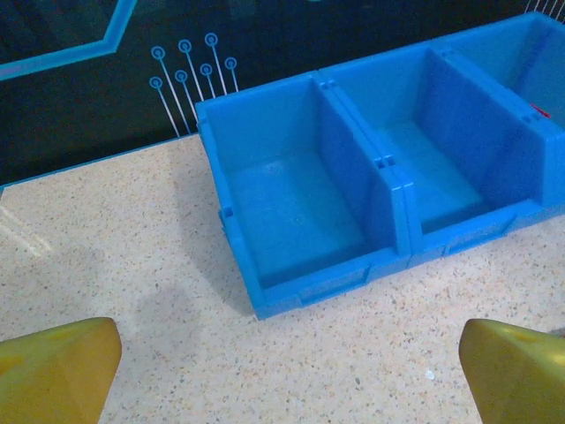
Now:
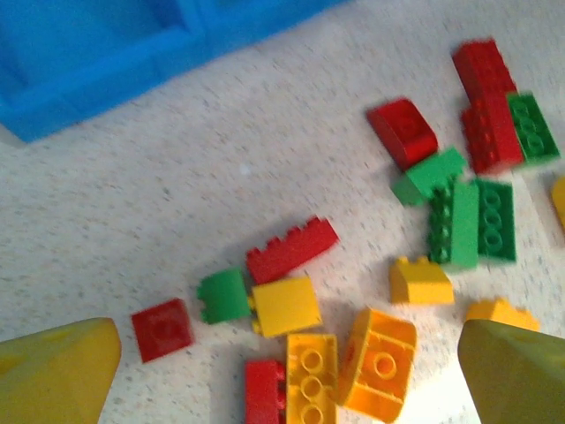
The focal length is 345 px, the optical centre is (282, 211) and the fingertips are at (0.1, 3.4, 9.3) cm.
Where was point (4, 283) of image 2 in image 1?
out of view
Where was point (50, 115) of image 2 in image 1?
[284, 304]
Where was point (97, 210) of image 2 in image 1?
[298, 386]
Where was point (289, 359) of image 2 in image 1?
out of view
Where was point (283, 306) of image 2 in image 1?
out of view
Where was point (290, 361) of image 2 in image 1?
out of view
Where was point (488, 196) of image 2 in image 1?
out of view
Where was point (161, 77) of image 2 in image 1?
[365, 280]
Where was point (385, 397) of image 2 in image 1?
out of view
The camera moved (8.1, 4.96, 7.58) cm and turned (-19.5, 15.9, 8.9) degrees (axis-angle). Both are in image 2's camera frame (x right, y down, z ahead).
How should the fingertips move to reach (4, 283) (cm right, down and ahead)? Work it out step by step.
In image 1: out of view, so can't triangulate
Depth by eye ≈ 23.9 cm
Right of the camera ≈ -19.5 cm
Down from the camera ≈ 5.1 cm
Offset = (right, down, depth) - fingertips = (-19.5, 5.1, 23.9) - (0.1, 3.4, 9.3) = (-19.6, 1.7, 14.6) cm
Between the fingers? no
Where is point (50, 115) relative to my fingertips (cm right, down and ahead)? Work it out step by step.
In image 1: (284, 304)
Lens distortion: small
With the camera's turn undone = (284, 304) rotated by (19.5, -15.9, -8.9) degrees = (192, 191)
Shift in x = 192 - 50 = 142 px
Pixels from centre = 192 - 282 = -90 px
Depth = (focal length · move right - pixels from centre · move ahead) / shift = (345 · 8.1 - (-90) · 7.58) / 142 = (2794.5 - (-682.2)) / 142 = 3476.7 / 142 = 24.5 cm
Right of the camera ≈ -16.7 cm
Down from the camera ≈ -6.9 cm
Offset = (right, down, depth) - fingertips = (-16.7, -6.9, 24.5) - (0.1, 3.4, 9.3) = (-16.8, -10.3, 15.2) cm
Between the fingers? no
